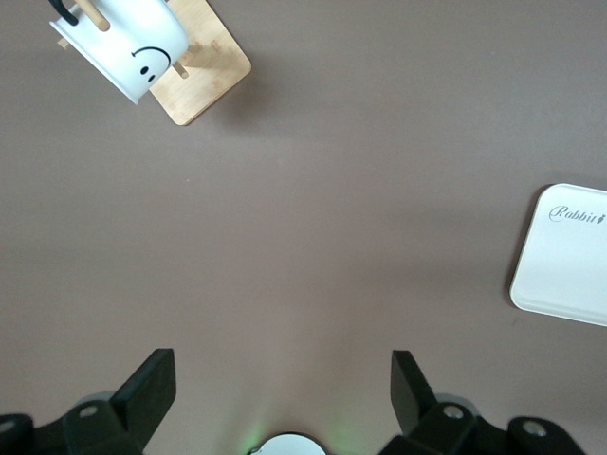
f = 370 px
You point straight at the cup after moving 5.4 inches to the left and 8.7 inches up.
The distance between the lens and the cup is 13.1 inches.
